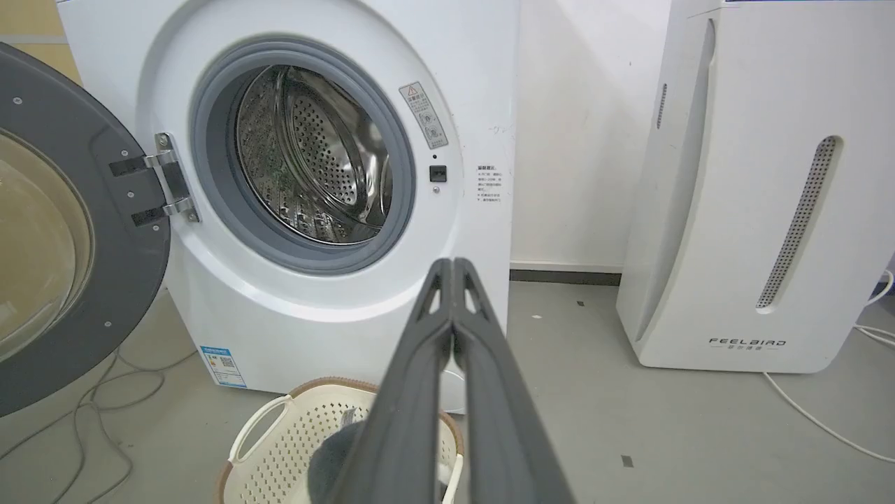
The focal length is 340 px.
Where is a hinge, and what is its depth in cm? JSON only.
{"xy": [163, 162], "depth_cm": 48.6}
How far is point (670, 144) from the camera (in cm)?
59.4
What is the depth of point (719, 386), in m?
0.687
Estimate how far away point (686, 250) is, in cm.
58.1
